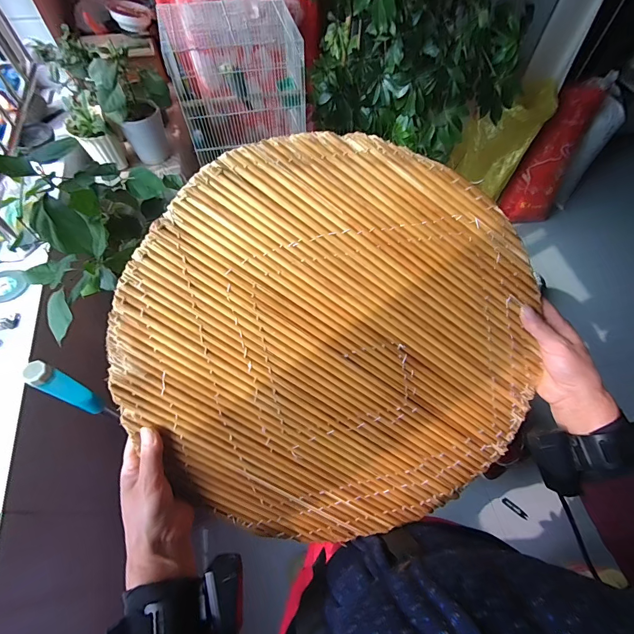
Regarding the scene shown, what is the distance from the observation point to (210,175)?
1.141 feet

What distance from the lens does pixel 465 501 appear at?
127.3cm

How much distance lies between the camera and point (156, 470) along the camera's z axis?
0.336m

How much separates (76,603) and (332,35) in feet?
6.202

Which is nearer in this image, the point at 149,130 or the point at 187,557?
the point at 187,557

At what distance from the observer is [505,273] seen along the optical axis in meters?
0.370

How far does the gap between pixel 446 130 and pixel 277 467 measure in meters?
1.284

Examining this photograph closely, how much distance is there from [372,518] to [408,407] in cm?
14.7

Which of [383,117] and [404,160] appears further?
[383,117]

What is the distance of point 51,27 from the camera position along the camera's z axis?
1393mm

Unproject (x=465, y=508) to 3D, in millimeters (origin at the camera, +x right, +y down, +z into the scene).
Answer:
(582, 752, 1254)

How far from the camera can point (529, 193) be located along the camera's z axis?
193.7cm

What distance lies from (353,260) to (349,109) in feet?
4.283

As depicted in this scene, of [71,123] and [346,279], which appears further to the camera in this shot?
[71,123]

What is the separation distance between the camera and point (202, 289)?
0.349 m

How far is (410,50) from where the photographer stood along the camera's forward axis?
3.699ft

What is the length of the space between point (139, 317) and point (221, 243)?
0.356ft

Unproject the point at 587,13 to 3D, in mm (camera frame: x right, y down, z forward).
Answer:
(1063, -1184, 1362)

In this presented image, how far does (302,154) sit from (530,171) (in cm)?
203.3

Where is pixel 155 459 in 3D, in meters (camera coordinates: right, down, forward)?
(-0.160, 0.143, 0.336)

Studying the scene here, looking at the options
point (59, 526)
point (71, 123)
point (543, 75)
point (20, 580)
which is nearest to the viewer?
point (20, 580)

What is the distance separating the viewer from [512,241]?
36.7 centimetres

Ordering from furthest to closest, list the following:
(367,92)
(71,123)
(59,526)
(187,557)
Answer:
1. (367,92)
2. (71,123)
3. (59,526)
4. (187,557)
